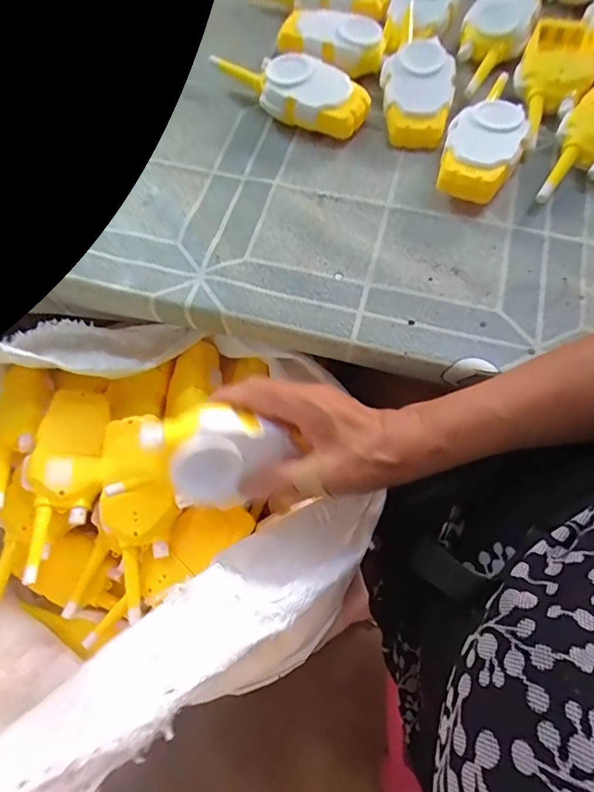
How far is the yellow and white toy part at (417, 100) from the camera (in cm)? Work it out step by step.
Opposite edges: (417, 38), (417, 150)
True span ~ 10.4 cm
Span in the image = 150 - 38 = 112 px
Focal length ~ 450 px
Depth = focal length * true span / span in the image = 450 * 10.4 / 112 = 41.8 cm
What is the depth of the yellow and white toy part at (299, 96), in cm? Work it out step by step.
Opposite edges: (209, 57), (365, 119)
True span ~ 16.1 cm
Span in the image = sqrt((365 - 209)**2 + (119 - 57)**2) = 168 px
Depth = focal length * true span / span in the image = 450 * 16.1 / 168 = 43.1 cm
